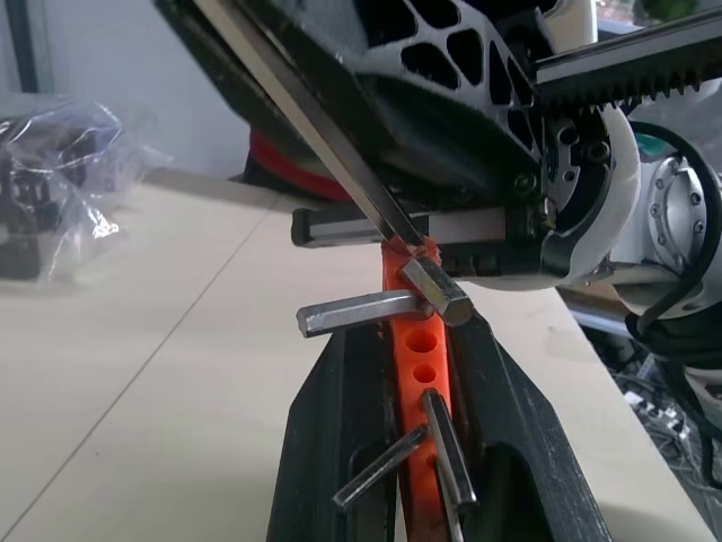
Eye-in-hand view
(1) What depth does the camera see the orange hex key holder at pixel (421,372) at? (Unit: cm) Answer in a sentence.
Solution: The z-distance from the camera to the orange hex key holder at pixel (421,372) is 6.9 cm.
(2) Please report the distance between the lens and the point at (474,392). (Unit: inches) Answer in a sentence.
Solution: Looking through the camera, the point at (474,392) is about 2.6 in away.
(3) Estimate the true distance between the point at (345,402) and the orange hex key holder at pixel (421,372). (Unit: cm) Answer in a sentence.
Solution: The point at (345,402) and the orange hex key holder at pixel (421,372) are 1.3 cm apart.
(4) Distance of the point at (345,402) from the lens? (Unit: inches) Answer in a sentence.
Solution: Looking through the camera, the point at (345,402) is about 2.5 in away.
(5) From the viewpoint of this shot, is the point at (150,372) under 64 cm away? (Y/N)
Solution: Y.
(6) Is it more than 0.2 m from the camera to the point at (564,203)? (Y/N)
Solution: N.
